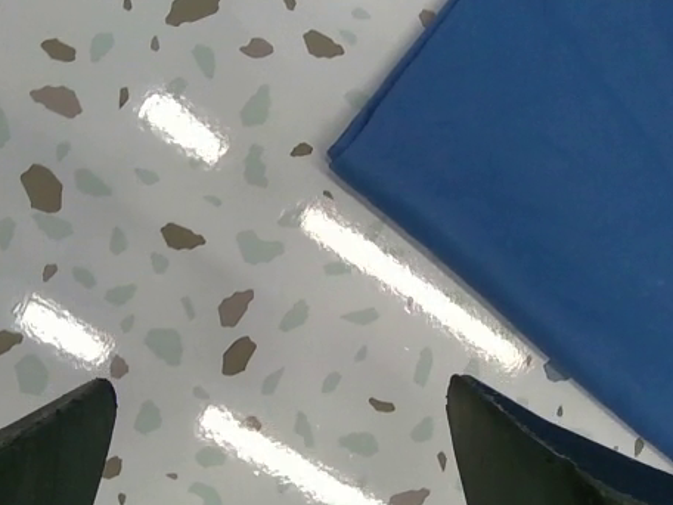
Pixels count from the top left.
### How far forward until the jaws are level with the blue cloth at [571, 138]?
~16.1 centimetres

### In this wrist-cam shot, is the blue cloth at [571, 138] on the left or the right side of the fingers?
Right

